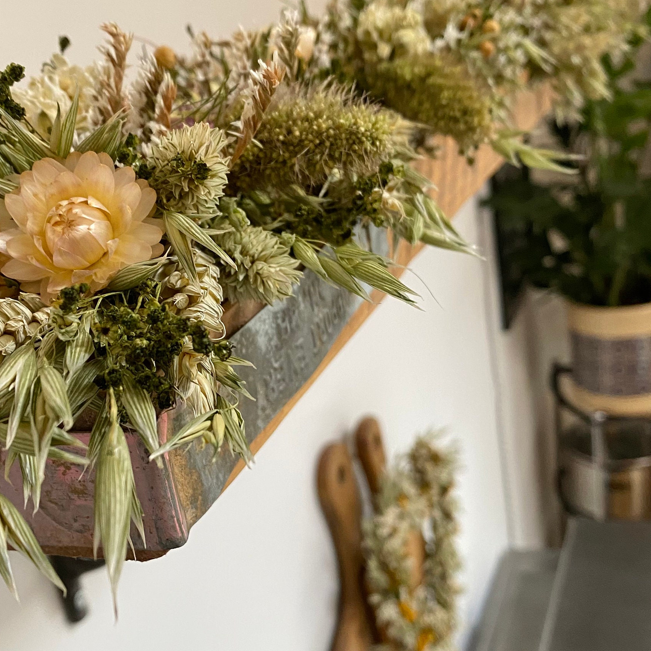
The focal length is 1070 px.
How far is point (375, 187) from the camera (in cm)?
35.8
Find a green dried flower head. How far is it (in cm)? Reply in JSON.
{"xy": [316, 141], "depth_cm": 35.8}
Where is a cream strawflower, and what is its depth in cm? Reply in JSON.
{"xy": [76, 223], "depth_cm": 30.1}
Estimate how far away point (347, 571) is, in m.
0.790
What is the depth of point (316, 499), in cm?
77.2
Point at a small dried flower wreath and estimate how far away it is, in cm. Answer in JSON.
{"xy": [393, 554], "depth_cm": 77.5}
